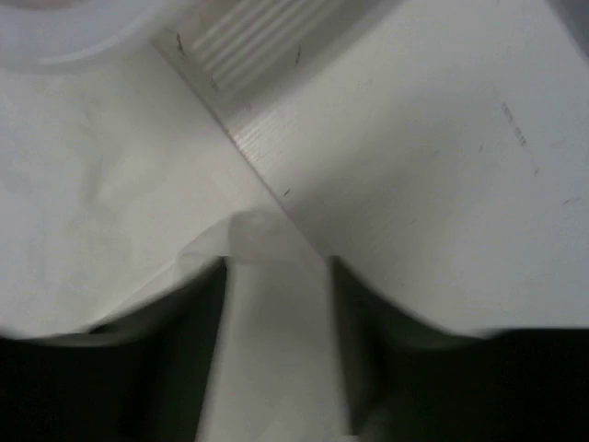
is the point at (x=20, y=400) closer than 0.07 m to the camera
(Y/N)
Y

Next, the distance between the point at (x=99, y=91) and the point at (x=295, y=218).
0.118 m

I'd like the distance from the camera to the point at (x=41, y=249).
0.187 m

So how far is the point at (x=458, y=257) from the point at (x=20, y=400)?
0.210 m

